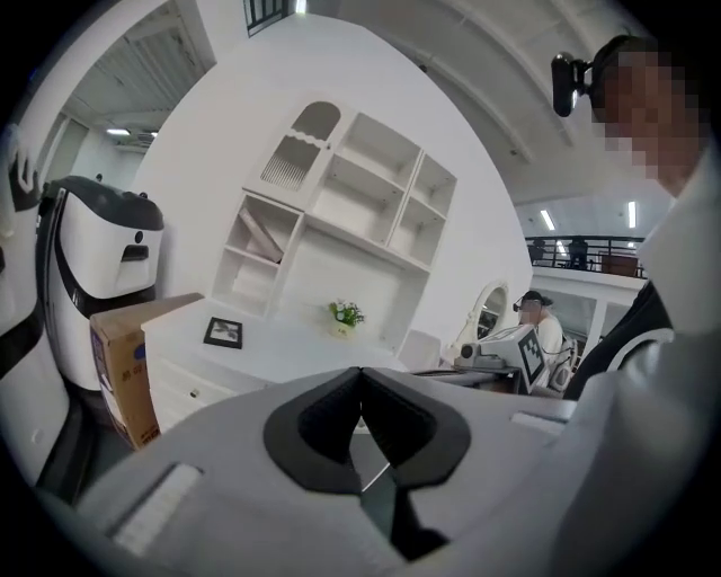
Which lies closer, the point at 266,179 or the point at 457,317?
the point at 266,179

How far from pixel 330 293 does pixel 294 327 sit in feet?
1.03

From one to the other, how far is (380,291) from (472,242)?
0.97 metres

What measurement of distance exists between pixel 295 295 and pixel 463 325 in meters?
1.45

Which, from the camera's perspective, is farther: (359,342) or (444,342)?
(444,342)

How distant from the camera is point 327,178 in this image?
34.67 inches

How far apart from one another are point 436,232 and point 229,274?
117.9 centimetres

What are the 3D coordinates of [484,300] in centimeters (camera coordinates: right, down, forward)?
(119.4, 13.7, 142.2)

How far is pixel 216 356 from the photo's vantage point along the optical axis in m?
0.36

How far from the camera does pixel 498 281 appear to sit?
4.820ft

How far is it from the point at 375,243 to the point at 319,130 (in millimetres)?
645

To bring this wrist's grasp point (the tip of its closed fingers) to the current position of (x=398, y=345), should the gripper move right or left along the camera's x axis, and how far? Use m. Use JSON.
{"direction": "right", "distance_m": 0.210}

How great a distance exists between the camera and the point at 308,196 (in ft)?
2.20

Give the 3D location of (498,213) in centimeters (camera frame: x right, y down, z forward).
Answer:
(144.3, -76.4, 141.6)

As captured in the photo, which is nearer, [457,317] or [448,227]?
[448,227]

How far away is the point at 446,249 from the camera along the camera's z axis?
4.028 feet

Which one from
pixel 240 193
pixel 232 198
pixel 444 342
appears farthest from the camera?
pixel 444 342

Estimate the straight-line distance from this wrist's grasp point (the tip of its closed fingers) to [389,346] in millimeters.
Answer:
978

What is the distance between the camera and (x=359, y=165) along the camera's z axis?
73.2 cm

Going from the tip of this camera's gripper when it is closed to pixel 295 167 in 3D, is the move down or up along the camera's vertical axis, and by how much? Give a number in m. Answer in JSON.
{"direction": "up", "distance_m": 0.590}

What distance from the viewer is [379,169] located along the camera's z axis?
997mm

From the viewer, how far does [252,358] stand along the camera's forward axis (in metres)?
0.44

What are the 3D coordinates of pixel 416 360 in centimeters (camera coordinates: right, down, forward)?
(44.0, 59.1, 125.6)

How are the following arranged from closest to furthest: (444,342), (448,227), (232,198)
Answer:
(232,198) < (448,227) < (444,342)

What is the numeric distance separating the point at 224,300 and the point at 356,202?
2.984 feet

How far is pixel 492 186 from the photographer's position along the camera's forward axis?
136.1cm

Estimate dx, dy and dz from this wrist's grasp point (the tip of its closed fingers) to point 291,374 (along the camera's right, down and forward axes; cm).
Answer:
(-21.6, 21.1, 34.1)
